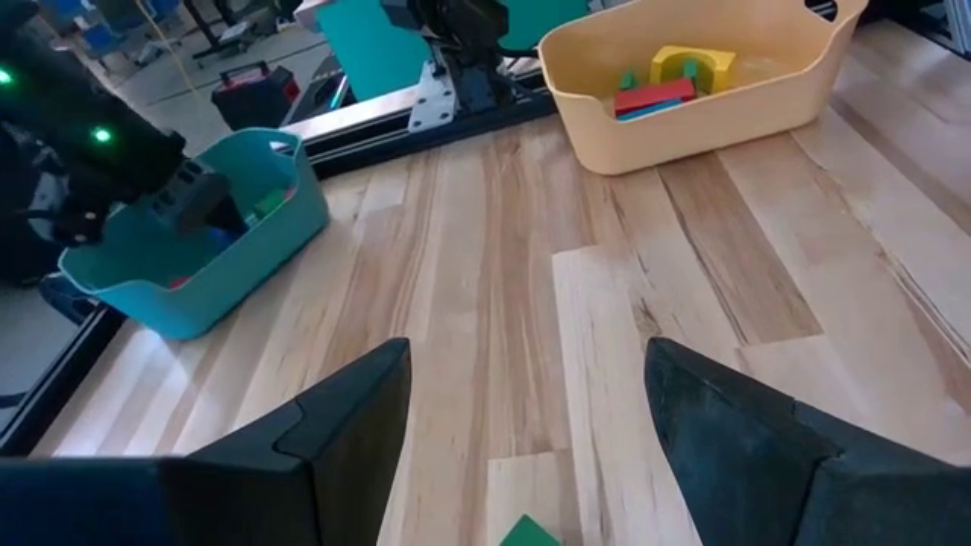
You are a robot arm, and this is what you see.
Query: Robot: what's my move to the yellow bin @ (607,128) in my own frame, on all axes? Measure in cm. Number only. Use signs: + is left and down and forward.
Result: -7.3, -3.6, 26.4
